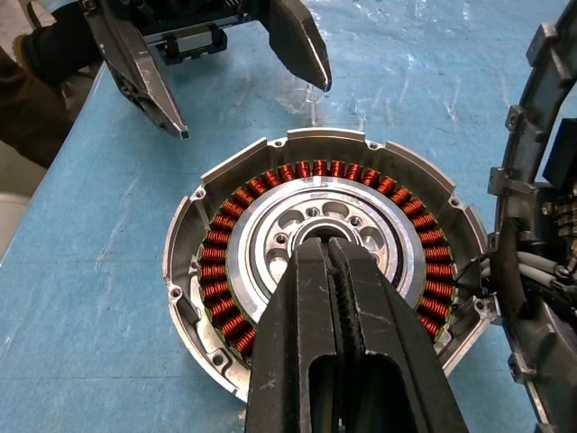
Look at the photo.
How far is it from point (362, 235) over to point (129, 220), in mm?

105 millimetres or so.

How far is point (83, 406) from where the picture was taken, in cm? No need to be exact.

Looks like 12 centimetres.

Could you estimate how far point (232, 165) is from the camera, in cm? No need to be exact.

12 centimetres, roughly.

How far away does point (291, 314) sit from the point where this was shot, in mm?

It's about 66 millimetres away.

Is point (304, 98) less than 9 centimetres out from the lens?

Nope

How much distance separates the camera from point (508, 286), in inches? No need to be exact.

Around 3 inches.

